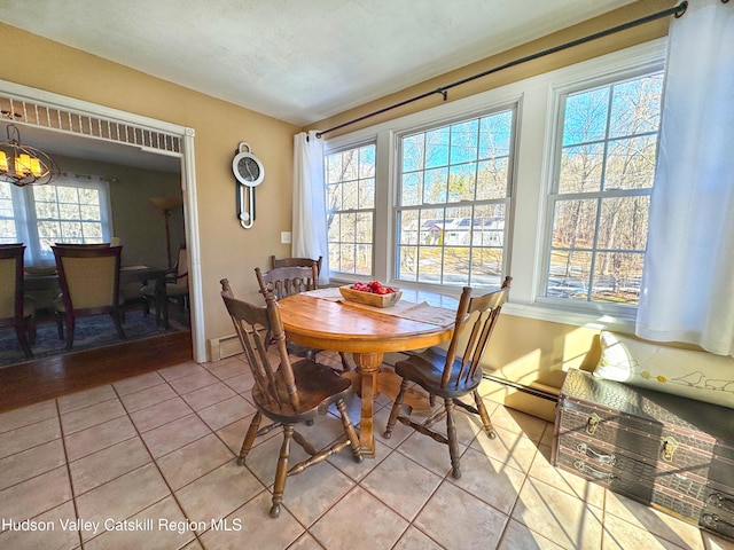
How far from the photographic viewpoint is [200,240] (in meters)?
2.62

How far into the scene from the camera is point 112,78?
2.13 m

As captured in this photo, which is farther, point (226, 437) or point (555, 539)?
point (226, 437)

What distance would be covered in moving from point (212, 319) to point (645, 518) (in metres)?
3.09

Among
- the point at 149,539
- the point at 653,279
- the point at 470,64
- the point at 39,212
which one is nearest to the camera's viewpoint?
the point at 149,539

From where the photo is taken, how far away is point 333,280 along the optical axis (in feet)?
10.5

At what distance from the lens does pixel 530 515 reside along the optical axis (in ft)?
4.12

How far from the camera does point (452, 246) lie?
238 cm

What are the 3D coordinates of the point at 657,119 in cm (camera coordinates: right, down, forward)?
(156, -83, 158)

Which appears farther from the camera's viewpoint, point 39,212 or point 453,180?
point 39,212

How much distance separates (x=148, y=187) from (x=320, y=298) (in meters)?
5.12

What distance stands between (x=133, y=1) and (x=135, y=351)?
2823 millimetres

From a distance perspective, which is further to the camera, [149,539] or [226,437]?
[226,437]

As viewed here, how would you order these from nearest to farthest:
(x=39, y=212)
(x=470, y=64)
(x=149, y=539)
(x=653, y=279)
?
(x=149, y=539), (x=653, y=279), (x=470, y=64), (x=39, y=212)

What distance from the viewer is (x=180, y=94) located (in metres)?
2.44

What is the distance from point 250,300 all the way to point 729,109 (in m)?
3.45

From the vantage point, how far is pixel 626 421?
1.34 metres

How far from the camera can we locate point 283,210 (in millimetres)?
3252

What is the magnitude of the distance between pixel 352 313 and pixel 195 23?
1959mm

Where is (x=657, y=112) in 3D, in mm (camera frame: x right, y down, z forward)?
(1560, -871, 1586)

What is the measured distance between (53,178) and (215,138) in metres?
3.49

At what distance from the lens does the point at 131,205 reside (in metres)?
5.07

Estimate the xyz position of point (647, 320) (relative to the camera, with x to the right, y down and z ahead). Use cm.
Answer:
(140, 23, 148)
